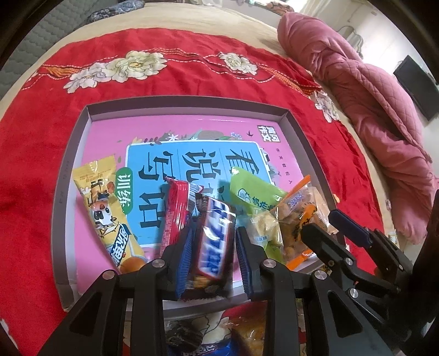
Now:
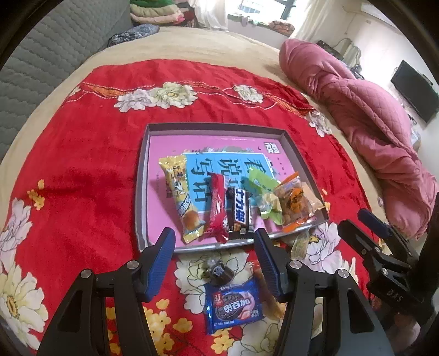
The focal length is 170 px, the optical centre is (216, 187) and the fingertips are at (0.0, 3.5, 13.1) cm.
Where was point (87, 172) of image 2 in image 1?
[14, 182]
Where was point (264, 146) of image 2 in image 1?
[258, 131]
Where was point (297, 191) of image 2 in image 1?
[309, 212]
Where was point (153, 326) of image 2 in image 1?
out of view
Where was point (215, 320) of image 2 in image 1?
out of view
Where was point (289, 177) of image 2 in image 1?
[298, 185]
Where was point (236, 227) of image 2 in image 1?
[198, 283]
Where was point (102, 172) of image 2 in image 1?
[29, 181]
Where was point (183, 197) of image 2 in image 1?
[113, 236]
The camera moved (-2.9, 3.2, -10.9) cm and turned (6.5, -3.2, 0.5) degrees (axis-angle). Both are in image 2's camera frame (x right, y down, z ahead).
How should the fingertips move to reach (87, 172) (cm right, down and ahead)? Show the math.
Match in image 1: (14, 182)
Lens distortion: too large to triangulate
Estimated depth ≈ 21.0 cm
Right of the camera ≈ -20.3 cm
Down from the camera ≈ -2.3 cm
Offset = (right, down, depth) - fingertips = (-20.3, -2.3, 21.0) - (0.0, 3.5, 13.1) = (-20.3, -5.8, 7.9) cm
Between the fingers? no
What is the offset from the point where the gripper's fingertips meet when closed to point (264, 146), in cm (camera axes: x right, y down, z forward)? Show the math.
Match in image 1: (258, 131)
Lens distortion: small
Corrected for the turn = (258, 131) rotated by (-6.5, 3.2, -0.5) degrees = (266, 151)
Shift in y = 151 - 146 = 5 px, too small to triangulate
Estimated depth ≈ 34.6 cm
Right of the camera ≈ 10.5 cm
Down from the camera ≈ -8.8 cm
Offset = (right, down, depth) - fingertips = (10.5, -8.8, 34.6) - (0.0, 3.5, 13.1) = (10.5, -12.3, 21.5) cm
Between the fingers? no
